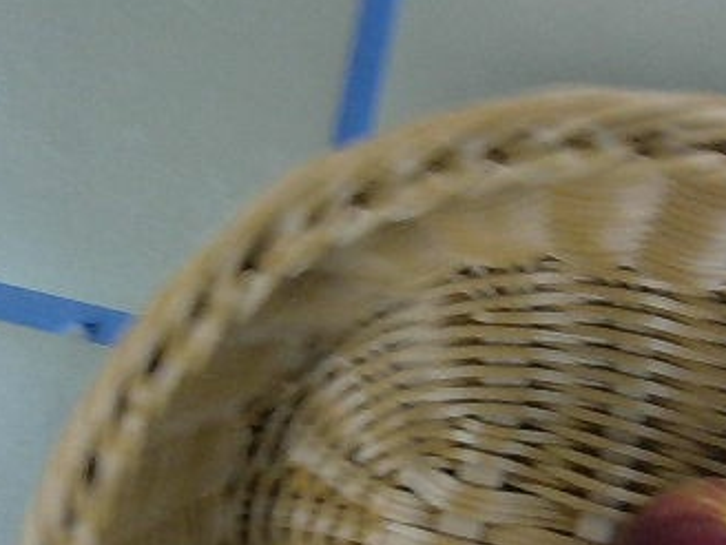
**Question:** Which is closer: the spot at (187, 278), the spot at (395, 25)?
**Answer:** spot at (187, 278)

**Question:** How far from the spot at (395, 25) is the spot at (596, 116)? Give it in inches.
**Answer:** 3.4

**Question:** Please give distance of the spot at (337, 472) from the spot at (122, 357). Give it in inches.
**Answer:** 3.1

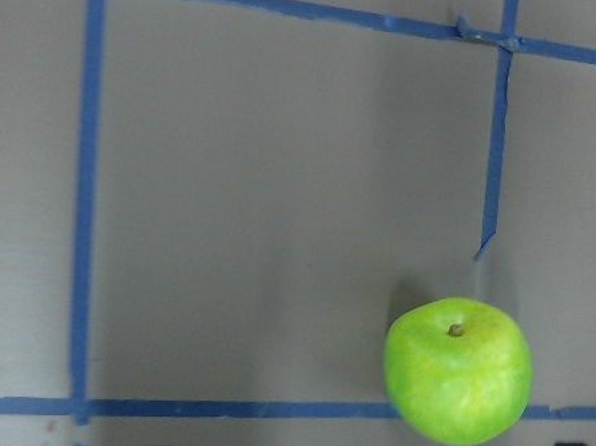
**Question:** Which is closer: the spot at (535, 303), the spot at (432, 435)?
**Answer:** spot at (432, 435)

**Question:** How far from the spot at (22, 419) is the spot at (535, 303)? Give it in inches.
**Answer:** 12.5

**Question:** Please give distance of the spot at (432, 435) from the spot at (64, 159). Give it in inches.
**Answer:** 9.9

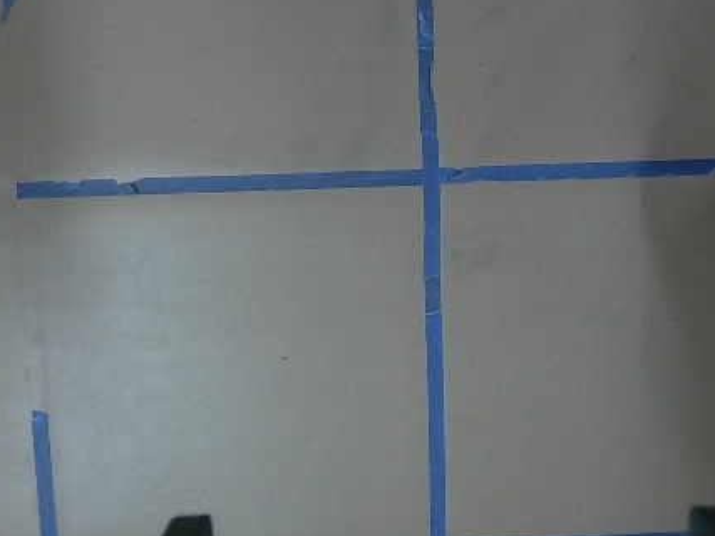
**Question:** How far from the spot at (163, 451) is the spot at (335, 412)? Give it in inches.
**Answer:** 4.3

**Question:** Please give distance of the spot at (77, 344) from the spot at (292, 443). Give it in inches.
**Answer:** 5.7

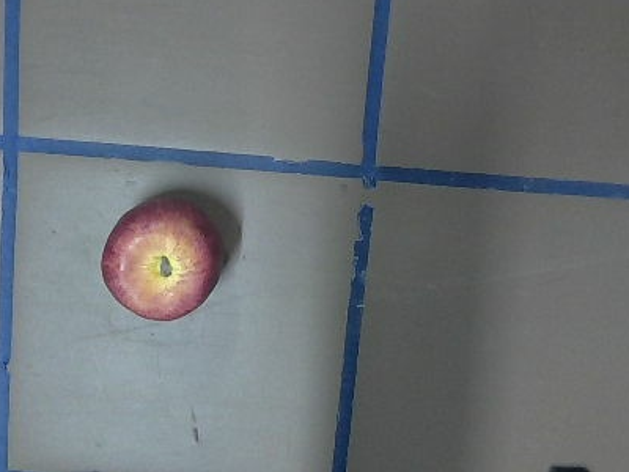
**Question:** How far from the spot at (461, 125) is the spot at (8, 175)? Give it in inches.
**Answer:** 11.9

**Question:** Please give distance of the spot at (280, 142) from the spot at (109, 381). Give it in inches.
**Answer:** 8.0

